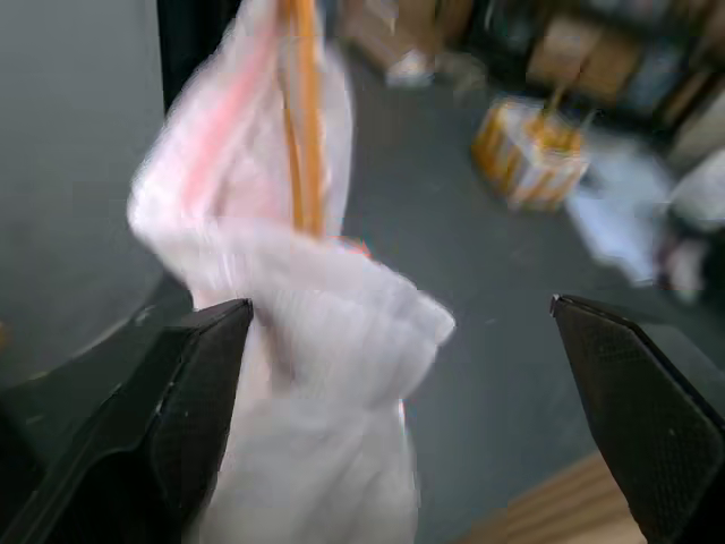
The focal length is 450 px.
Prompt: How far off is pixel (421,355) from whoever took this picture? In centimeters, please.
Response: about 11.1 cm

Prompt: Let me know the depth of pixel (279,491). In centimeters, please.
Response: about 10.0 cm

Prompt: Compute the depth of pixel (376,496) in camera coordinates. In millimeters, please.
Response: about 107 mm

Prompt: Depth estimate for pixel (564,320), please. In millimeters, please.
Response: about 104 mm

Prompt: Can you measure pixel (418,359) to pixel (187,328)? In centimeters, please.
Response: about 5.6 cm

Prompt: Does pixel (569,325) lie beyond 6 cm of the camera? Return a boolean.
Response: true

